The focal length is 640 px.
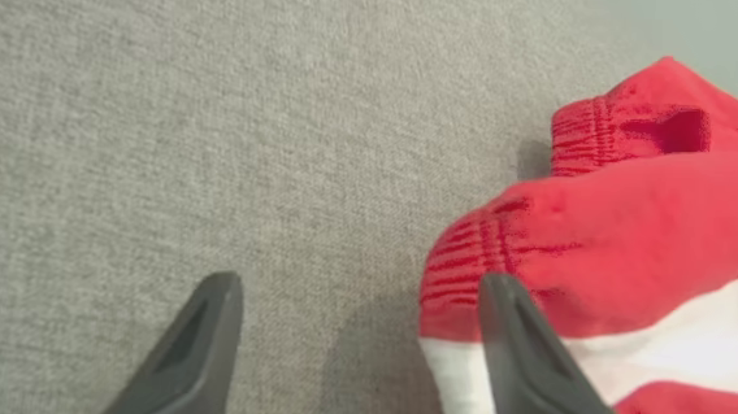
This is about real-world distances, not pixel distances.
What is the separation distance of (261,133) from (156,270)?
0.153 ft

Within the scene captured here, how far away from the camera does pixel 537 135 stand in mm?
230

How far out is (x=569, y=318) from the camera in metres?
0.129

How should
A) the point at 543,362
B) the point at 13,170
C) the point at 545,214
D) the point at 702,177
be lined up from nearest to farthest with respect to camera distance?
1. the point at 543,362
2. the point at 13,170
3. the point at 545,214
4. the point at 702,177

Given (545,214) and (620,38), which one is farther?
(620,38)

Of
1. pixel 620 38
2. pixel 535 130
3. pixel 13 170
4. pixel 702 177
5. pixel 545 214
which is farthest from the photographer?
pixel 620 38

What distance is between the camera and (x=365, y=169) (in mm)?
164

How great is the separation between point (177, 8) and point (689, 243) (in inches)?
5.17

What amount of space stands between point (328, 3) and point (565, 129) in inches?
3.21

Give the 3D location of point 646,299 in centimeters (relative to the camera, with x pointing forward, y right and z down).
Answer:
(13.6, 5.9, 2.0)

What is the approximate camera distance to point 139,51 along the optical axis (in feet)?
0.456

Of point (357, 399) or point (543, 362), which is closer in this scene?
point (543, 362)

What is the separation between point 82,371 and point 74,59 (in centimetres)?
6.5

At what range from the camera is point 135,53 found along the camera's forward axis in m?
0.138

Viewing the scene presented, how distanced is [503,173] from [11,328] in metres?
0.149

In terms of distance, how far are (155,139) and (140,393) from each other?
65 mm

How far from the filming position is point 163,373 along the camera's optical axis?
0.268ft

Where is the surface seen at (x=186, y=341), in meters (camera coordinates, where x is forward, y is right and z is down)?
(0.088, -0.026, 0.019)

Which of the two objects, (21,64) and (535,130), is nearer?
(21,64)

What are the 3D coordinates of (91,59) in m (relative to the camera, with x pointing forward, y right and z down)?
(0.130, -0.057, -0.030)

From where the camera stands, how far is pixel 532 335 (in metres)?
0.091

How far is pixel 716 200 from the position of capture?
15.8cm

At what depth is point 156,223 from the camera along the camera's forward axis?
0.119 m
